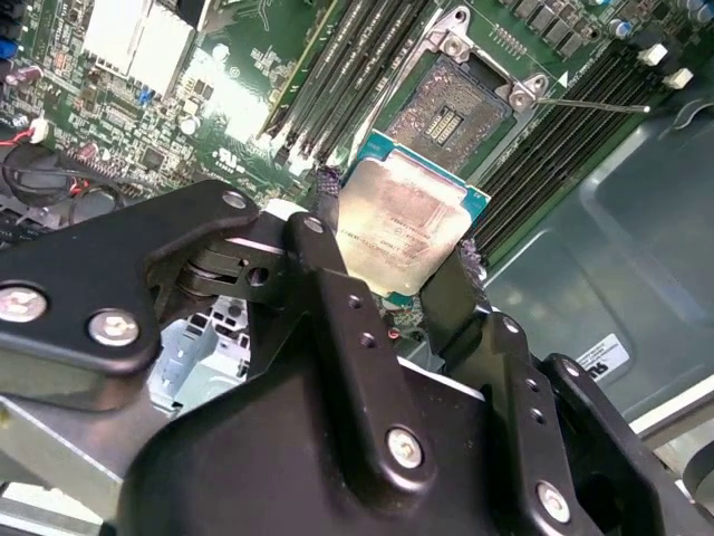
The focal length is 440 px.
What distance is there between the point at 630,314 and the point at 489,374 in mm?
134

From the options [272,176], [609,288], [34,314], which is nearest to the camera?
[34,314]

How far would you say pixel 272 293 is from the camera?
10.8 cm

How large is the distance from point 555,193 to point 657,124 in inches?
2.46

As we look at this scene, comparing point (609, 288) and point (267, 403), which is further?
point (609, 288)

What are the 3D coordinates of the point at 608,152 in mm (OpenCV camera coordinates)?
(147, -66, 255)

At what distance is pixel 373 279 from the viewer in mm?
154

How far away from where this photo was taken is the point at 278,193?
0.908 ft

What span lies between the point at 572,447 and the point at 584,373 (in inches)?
0.84

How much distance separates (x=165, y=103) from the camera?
0.809 feet

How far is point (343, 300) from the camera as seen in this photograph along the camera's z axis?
3.33 inches

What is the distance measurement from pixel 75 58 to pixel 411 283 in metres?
0.221

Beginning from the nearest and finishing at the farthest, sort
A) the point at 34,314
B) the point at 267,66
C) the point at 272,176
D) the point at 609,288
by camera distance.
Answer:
the point at 34,314, the point at 609,288, the point at 267,66, the point at 272,176

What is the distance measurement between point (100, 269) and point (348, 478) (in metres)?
0.049

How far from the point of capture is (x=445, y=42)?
0.220 meters

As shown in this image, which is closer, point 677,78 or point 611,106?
point 677,78

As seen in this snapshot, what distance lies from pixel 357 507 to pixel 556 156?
247 mm

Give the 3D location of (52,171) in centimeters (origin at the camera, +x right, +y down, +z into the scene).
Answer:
(-18.4, -5.7, 26.6)

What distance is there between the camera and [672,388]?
160 millimetres

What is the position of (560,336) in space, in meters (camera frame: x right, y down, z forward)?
(0.105, 0.036, 0.225)

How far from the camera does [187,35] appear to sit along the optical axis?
0.219 m

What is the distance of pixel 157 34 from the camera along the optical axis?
0.718 feet

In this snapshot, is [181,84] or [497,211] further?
[497,211]
